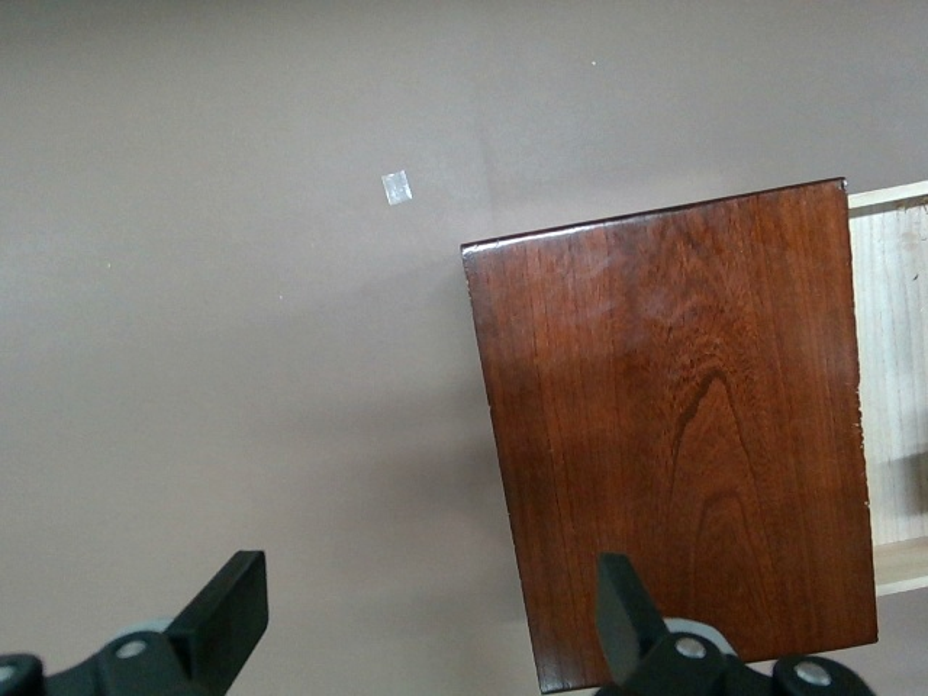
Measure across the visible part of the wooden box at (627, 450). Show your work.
Physical size ≈ 25.4 cm
Endpoints: (501, 473), (859, 410)
Apparent size = √((859 - 501)² + (473 - 410)²) = 364 px
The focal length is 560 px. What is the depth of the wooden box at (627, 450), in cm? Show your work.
Distance from the camera = focal length × physical size / apparent size = 560 × 25.4 / 364 = 39.1 cm
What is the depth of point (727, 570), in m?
0.409
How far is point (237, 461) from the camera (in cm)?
61.7
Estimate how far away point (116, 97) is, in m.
0.559
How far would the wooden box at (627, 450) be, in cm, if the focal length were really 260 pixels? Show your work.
Distance from the camera = focal length × physical size / apparent size = 260 × 25.4 / 364 = 18.1 cm
